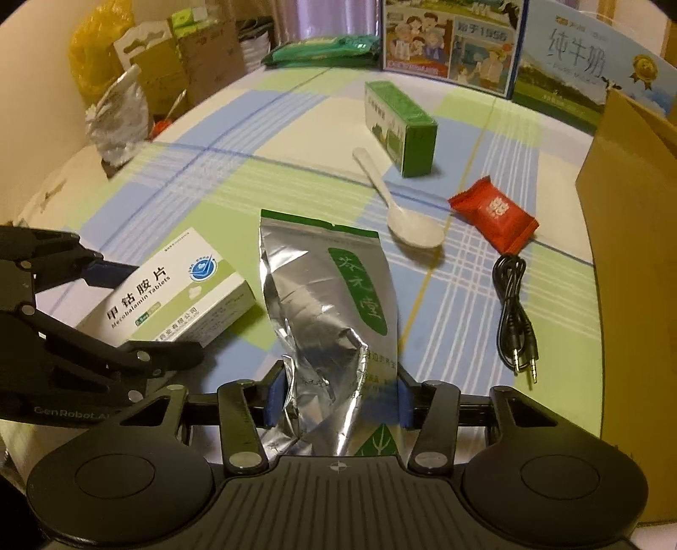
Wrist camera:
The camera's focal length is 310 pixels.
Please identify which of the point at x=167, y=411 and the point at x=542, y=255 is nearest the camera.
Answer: The point at x=167, y=411
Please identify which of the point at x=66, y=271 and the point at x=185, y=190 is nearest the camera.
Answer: The point at x=66, y=271
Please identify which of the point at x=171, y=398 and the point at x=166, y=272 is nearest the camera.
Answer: The point at x=171, y=398
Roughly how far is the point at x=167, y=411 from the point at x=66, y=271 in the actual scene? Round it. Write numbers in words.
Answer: Six inches
